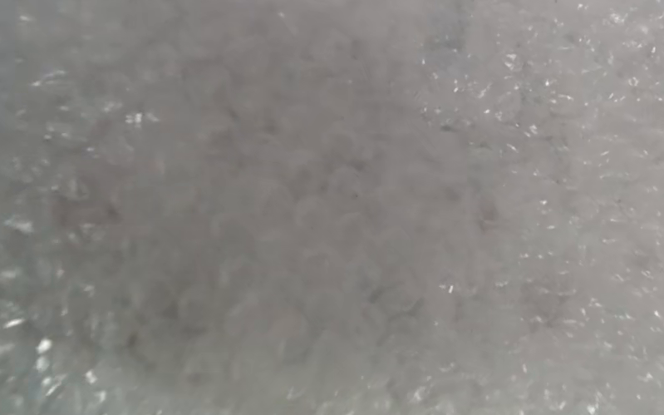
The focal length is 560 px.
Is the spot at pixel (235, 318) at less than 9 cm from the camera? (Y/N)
N.

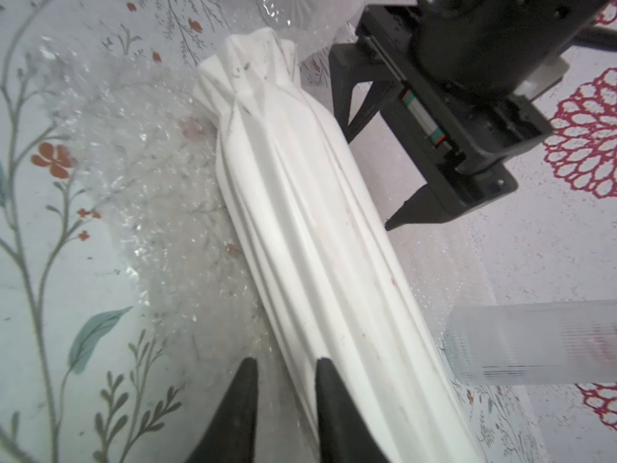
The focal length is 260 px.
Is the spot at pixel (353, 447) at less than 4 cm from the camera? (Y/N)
N.

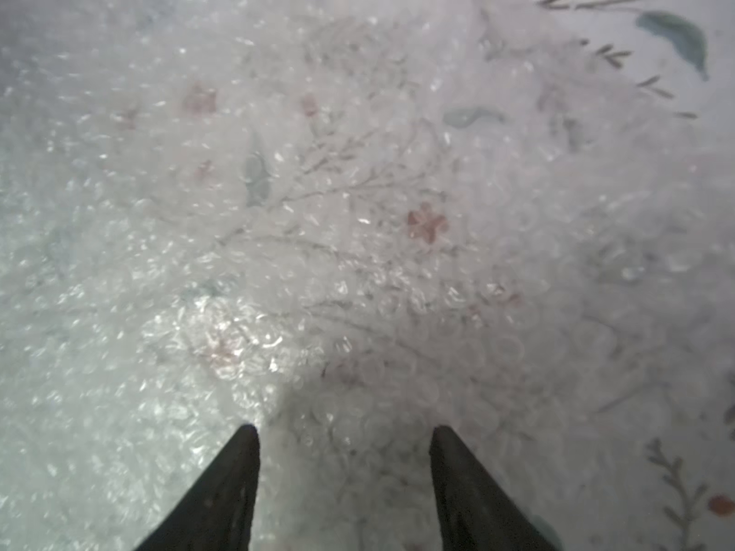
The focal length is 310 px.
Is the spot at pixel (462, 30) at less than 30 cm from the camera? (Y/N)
Y.

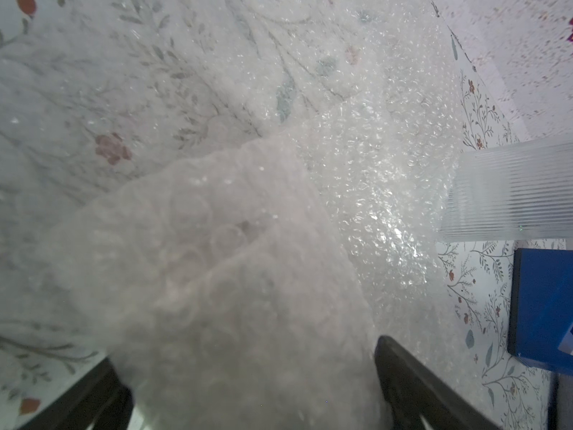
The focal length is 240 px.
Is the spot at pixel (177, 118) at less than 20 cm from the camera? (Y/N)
Y.

